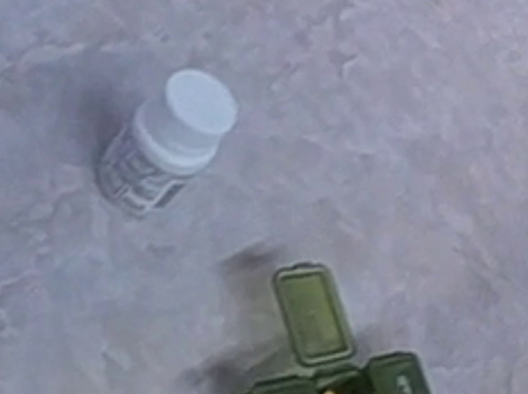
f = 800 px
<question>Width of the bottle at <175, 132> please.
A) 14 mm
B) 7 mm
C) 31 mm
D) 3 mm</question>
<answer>C)</answer>
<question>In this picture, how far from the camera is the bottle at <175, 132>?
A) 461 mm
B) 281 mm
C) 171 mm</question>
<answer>B)</answer>
